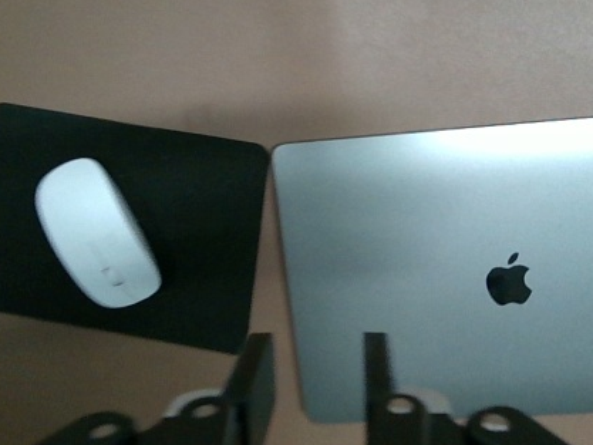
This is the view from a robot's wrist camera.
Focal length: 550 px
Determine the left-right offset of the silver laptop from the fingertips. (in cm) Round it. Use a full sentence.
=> Measured sideways from the fingers, the position of the silver laptop is 14 centimeters right.
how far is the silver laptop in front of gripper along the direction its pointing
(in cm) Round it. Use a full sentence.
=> For the fingertips to be even with the silver laptop, the arm must advance 21 centimeters.
